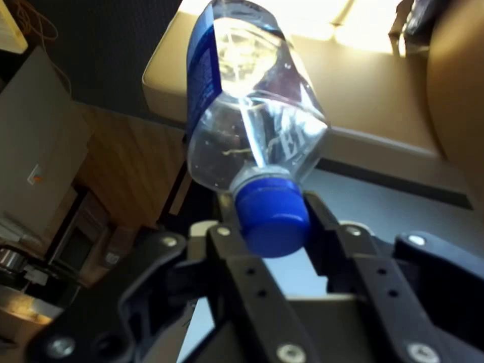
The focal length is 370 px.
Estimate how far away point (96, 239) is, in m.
4.361
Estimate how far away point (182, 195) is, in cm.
245.9
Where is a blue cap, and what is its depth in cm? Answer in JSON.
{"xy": [270, 204], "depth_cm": 14.6}
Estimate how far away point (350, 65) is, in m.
0.751
